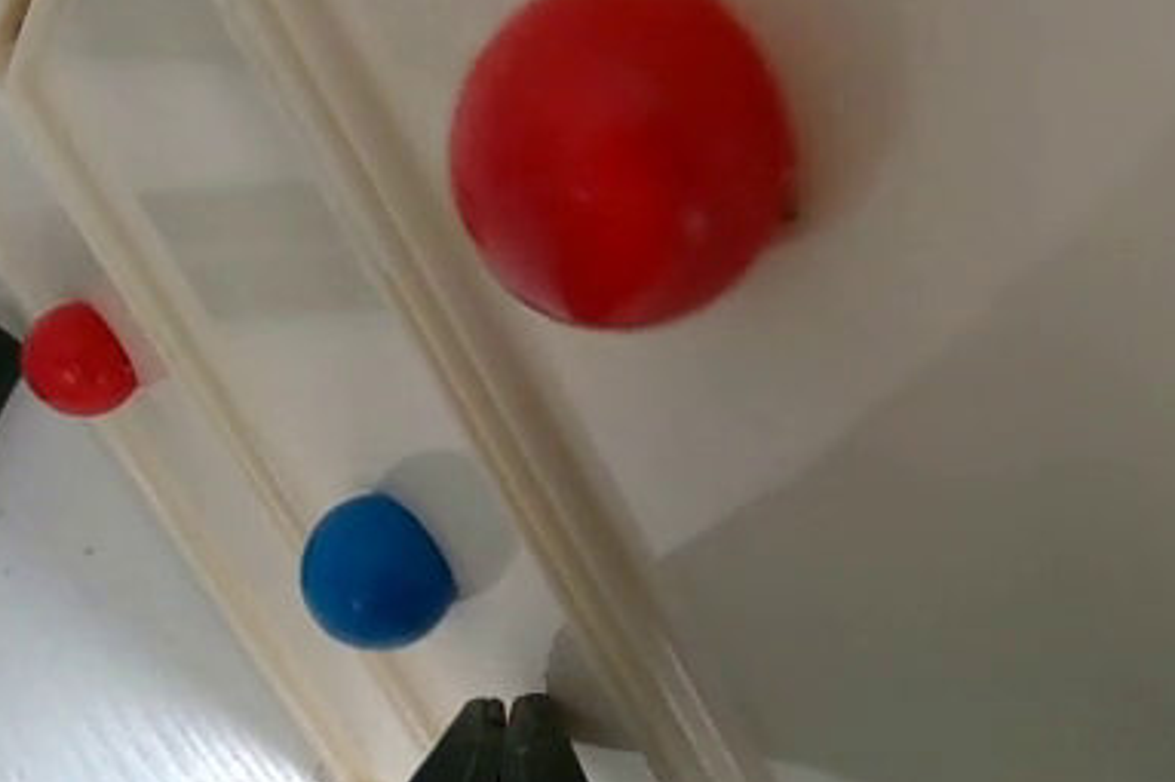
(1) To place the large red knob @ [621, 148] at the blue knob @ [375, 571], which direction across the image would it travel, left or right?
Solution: left
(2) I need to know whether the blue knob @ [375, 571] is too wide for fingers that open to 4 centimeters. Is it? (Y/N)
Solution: N.
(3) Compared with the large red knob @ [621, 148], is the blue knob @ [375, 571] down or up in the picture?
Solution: down
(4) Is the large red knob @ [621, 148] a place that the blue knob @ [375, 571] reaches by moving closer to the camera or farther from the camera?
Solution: closer
